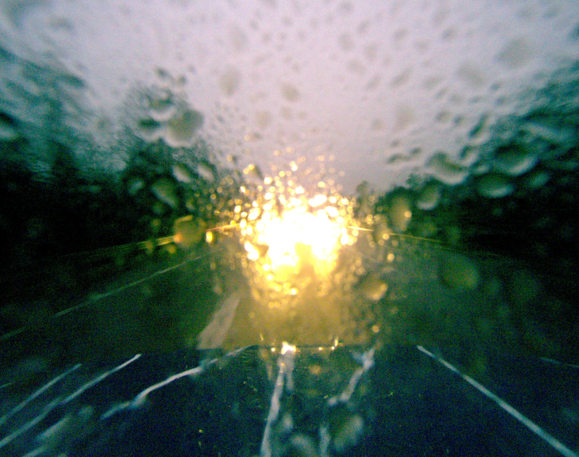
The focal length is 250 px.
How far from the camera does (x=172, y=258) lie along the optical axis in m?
10.9

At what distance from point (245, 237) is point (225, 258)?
9.28m

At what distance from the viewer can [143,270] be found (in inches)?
332

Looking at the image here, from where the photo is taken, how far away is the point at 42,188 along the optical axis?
98.4 ft

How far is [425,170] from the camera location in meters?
12.6

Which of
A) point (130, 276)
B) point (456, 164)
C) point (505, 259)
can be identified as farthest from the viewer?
point (456, 164)

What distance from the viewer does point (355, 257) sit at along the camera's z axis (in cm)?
960

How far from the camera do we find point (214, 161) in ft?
218

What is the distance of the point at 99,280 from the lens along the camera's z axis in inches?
283

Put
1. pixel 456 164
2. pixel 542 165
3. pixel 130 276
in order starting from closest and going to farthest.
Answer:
1. pixel 130 276
2. pixel 456 164
3. pixel 542 165

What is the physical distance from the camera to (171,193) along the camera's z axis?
89.4 ft

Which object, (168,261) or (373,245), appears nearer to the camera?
(168,261)

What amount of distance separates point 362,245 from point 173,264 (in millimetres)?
8805

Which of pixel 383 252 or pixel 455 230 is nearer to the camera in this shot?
pixel 383 252

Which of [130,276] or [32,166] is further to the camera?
[32,166]

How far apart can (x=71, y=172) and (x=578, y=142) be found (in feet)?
162

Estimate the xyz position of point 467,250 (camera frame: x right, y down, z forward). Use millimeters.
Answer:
(7126, 870, 10169)

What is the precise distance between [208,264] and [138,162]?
75.8ft

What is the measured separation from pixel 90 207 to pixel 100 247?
33.9 ft

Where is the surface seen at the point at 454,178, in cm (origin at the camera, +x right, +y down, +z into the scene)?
(788, -238, 1195)

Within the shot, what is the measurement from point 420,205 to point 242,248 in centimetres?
942

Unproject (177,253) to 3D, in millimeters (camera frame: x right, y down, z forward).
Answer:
(-5323, 1176, 12183)

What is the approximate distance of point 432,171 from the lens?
485 inches
